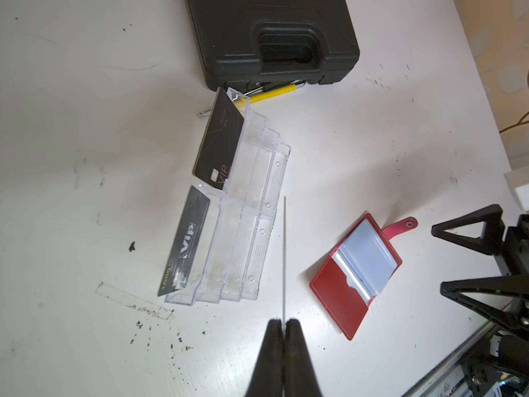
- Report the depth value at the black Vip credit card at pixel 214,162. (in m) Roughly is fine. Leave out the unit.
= 0.22
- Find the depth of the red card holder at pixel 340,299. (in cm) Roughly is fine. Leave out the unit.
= 34
